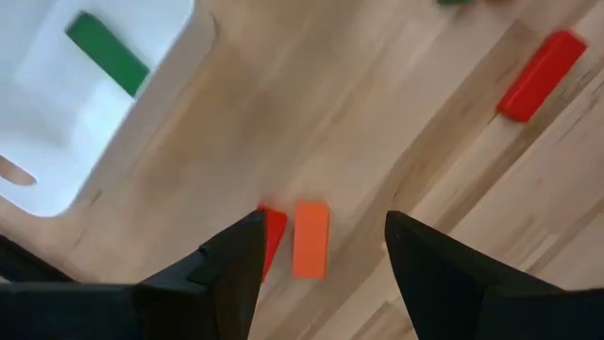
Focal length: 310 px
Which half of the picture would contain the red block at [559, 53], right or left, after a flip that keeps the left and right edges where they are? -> right
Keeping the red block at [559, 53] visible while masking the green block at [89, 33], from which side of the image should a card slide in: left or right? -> left
